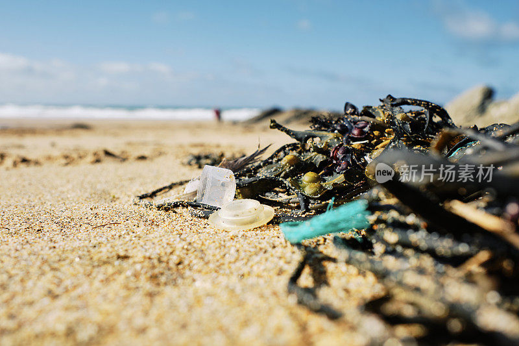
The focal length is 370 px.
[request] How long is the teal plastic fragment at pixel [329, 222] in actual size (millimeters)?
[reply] Approximately 44 mm.
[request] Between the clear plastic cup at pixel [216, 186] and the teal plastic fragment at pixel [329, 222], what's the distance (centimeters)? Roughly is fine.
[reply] Approximately 11 cm.
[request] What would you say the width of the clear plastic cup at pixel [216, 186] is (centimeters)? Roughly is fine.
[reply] Approximately 3 cm.
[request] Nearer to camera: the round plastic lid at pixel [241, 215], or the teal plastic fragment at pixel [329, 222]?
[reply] The teal plastic fragment.
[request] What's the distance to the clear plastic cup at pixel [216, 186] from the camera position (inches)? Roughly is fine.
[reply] Approximately 11 in.
